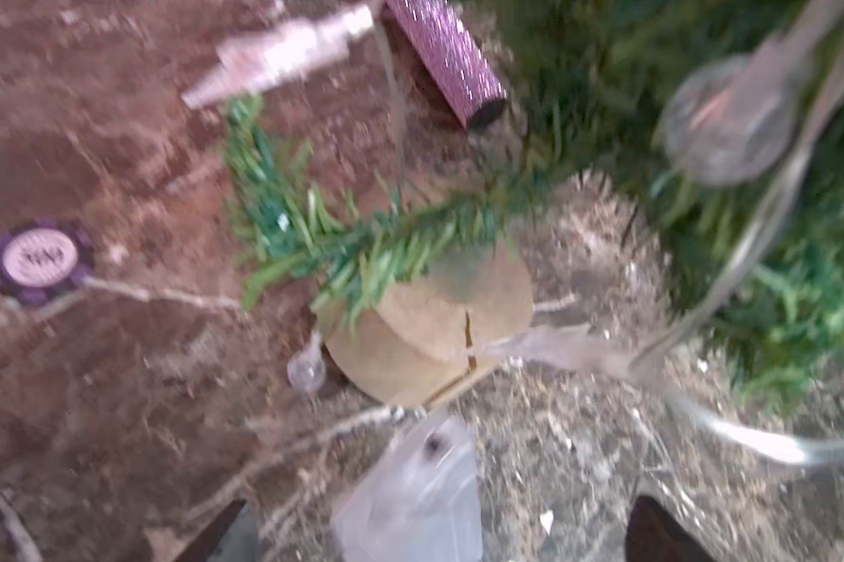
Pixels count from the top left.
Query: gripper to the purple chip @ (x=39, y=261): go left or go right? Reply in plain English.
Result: To bring the tool in line with the purple chip @ (x=39, y=261), nudge it left.
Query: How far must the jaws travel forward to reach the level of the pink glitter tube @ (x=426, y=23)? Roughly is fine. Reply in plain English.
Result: The pink glitter tube @ (x=426, y=23) lies ahead of the gripper tips, along the gripper axis, by 13 in.
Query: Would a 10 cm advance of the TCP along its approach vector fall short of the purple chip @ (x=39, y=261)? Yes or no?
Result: yes
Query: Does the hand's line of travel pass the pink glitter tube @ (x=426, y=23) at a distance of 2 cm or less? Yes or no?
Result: no
